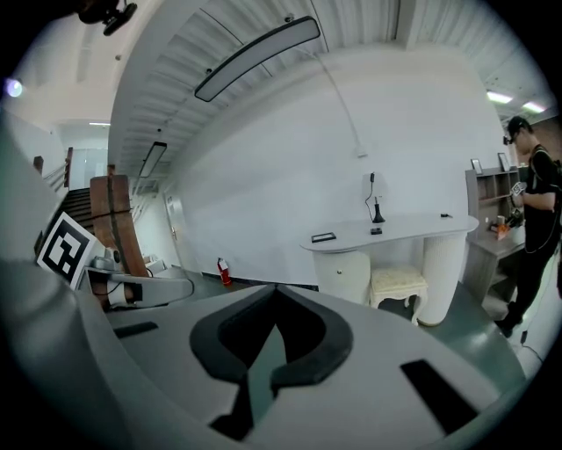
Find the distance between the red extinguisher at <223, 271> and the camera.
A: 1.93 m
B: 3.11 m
A: 1.93 m
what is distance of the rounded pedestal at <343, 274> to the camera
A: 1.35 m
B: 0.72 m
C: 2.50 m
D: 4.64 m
B: 0.72 m
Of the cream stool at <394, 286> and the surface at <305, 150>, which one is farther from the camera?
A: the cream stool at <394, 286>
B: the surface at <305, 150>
B: the surface at <305, 150>
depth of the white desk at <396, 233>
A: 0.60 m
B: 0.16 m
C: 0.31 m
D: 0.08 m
A: 0.60 m
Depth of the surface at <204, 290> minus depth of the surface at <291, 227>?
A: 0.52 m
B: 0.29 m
A: 0.52 m
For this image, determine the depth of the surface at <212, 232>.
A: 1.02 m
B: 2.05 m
B: 2.05 m
